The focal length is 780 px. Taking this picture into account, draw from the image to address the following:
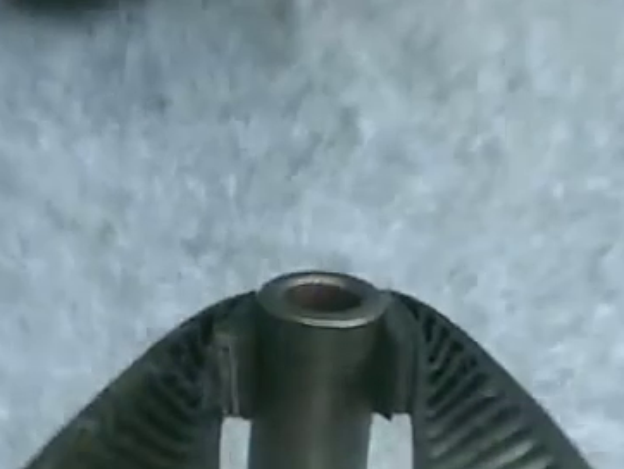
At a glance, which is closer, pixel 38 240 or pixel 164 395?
pixel 164 395

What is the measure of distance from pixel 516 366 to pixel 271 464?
0.244 ft

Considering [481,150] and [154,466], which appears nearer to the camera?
[154,466]

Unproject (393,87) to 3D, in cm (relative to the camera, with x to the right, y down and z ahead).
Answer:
(1.7, -3.1, 16.0)

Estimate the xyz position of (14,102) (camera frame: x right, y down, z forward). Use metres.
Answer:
(-0.058, -0.026, 0.161)

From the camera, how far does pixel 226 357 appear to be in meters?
0.114

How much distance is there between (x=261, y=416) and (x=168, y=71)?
7.5 centimetres

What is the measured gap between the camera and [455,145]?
163 mm

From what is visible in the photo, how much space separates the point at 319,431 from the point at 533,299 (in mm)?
73

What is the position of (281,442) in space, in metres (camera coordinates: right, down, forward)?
(-0.004, 0.030, 0.118)

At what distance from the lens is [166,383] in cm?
10.6

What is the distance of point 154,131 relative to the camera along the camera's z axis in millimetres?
162

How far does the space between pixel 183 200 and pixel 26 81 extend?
3.8cm

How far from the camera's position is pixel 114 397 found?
102 mm

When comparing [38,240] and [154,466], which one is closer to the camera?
[154,466]

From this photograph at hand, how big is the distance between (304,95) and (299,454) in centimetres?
7.4

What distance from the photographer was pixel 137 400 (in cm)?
10.2

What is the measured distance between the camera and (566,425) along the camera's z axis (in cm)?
17.7

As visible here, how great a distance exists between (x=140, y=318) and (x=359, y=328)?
0.073 metres

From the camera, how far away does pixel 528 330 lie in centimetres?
17.2

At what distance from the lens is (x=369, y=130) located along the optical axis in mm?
162
